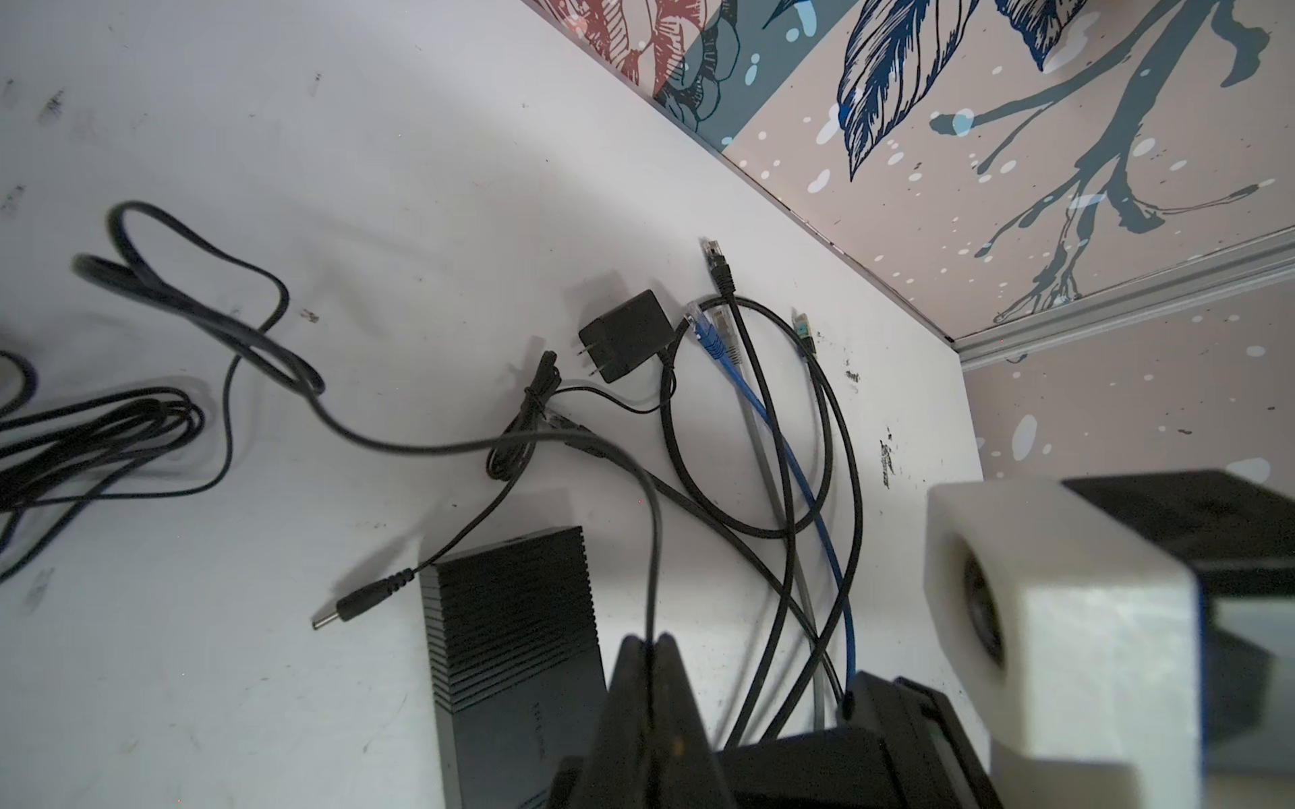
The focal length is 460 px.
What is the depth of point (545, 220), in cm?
28.2
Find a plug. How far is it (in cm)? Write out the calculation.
Position in the image: (631, 332)
Edges: (590, 358), (665, 315)
Apparent size = sqrt((665 - 590)**2 + (358 - 315)**2) = 86 px
True size ~ 5.4 cm
Depth = focal length * true size / apparent size = 460 * 5.4 / 86 = 28.9 cm
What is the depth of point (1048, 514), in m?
0.071
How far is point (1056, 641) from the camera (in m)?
0.061
